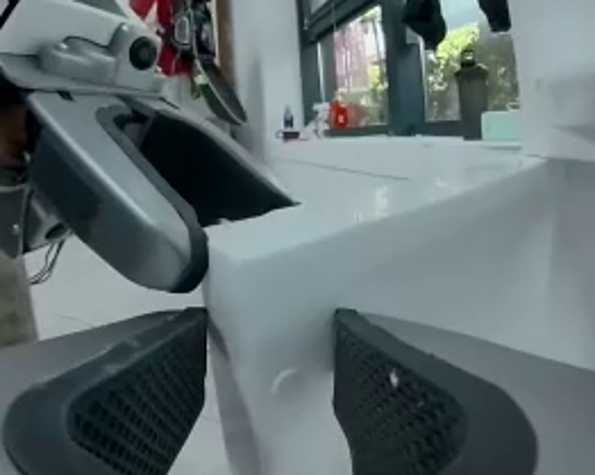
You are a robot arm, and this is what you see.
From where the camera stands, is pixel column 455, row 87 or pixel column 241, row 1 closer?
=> pixel column 455, row 87
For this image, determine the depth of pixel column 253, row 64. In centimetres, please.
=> 208.6 cm
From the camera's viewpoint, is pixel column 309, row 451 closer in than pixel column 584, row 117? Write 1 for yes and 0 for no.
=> 1
